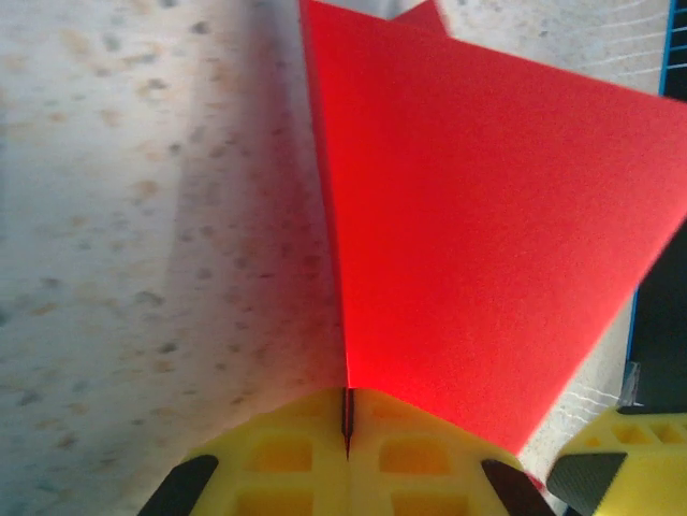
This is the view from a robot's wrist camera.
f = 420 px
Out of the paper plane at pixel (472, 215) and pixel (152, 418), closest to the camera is pixel (152, 418).
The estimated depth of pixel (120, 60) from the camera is 0.066 m.
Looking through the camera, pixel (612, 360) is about 0.425 m away.
